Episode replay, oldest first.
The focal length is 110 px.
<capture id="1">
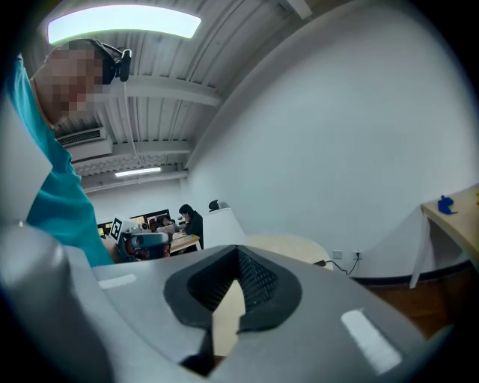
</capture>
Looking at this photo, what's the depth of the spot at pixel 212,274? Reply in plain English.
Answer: About 2.7 inches from the camera.
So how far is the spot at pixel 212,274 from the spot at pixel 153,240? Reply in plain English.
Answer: Looks like 8.1 inches.
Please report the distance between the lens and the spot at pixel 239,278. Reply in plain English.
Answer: Looks like 3.7 inches.
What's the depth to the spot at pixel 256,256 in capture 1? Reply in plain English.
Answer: Somewhere near 3.3 inches.
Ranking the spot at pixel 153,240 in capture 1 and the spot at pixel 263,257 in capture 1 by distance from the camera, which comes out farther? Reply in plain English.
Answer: The spot at pixel 153,240 in capture 1 is further away.
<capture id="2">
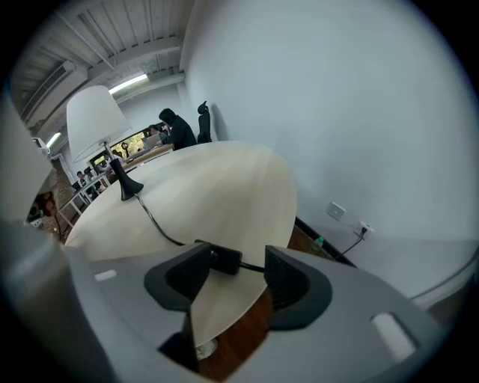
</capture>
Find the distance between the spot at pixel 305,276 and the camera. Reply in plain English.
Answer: Approximately 1.9 inches.
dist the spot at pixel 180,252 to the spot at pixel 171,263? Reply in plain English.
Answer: About 0.5 inches.
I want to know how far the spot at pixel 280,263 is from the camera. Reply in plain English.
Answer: 2.7 inches from the camera.
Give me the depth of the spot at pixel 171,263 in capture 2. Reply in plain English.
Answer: Depth: 2.2 inches.
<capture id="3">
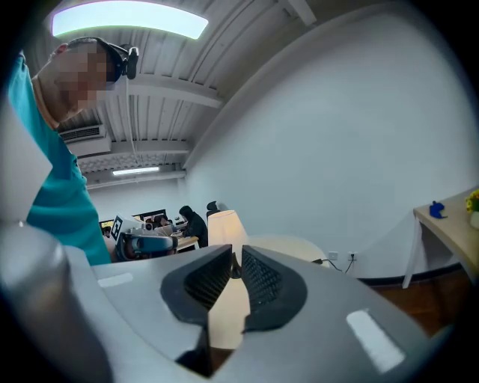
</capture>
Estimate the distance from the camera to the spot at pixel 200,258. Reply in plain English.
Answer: About 2.9 inches.
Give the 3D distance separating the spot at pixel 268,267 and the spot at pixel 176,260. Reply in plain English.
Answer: Around 2.4 inches.
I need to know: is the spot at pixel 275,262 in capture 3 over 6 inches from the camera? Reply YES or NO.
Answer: NO
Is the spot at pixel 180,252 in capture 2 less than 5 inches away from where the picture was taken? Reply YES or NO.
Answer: YES
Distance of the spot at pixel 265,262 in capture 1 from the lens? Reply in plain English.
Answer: Around 2.9 inches.
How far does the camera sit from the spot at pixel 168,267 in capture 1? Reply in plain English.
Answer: Roughly 2.2 inches from the viewpoint.
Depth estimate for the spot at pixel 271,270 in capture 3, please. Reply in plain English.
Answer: That's 2.5 inches.
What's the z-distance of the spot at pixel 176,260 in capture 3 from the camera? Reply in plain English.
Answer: Roughly 2.4 inches from the viewpoint.
